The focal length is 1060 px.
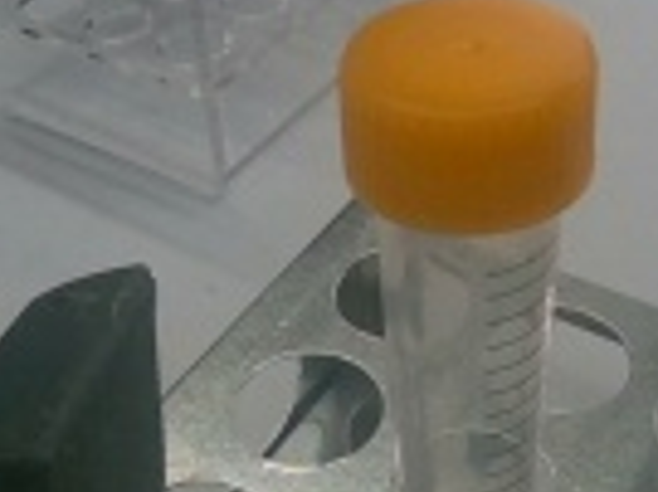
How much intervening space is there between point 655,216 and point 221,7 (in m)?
0.122

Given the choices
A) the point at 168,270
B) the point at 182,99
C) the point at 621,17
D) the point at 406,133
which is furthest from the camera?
the point at 621,17

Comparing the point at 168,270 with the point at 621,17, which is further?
the point at 621,17

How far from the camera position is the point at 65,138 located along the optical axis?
11.81 inches

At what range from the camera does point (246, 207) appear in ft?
0.900

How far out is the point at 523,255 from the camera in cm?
8.9

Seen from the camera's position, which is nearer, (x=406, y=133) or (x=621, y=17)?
(x=406, y=133)

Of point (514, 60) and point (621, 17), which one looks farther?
point (621, 17)

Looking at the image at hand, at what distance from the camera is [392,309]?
0.100 metres

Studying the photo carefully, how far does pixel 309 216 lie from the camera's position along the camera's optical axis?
0.271m

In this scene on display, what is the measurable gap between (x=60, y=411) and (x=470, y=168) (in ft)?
0.117

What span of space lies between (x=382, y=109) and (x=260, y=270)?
175 mm

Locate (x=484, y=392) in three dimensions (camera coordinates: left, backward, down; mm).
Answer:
(-15, -100, 14)

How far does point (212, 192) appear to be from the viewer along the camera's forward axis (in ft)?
0.906

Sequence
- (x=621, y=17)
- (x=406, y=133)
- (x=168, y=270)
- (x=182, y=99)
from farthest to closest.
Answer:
1. (x=621, y=17)
2. (x=182, y=99)
3. (x=168, y=270)
4. (x=406, y=133)

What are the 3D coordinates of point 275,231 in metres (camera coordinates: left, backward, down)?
(0.013, -0.268, -0.003)

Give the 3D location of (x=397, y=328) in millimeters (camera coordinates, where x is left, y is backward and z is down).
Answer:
(-7, -101, 8)

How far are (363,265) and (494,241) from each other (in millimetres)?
66

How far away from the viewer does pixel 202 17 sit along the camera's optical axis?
0.796 feet

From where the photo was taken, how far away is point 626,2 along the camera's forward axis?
34.1cm

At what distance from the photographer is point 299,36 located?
0.317 meters

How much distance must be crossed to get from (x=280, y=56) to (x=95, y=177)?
0.212 feet
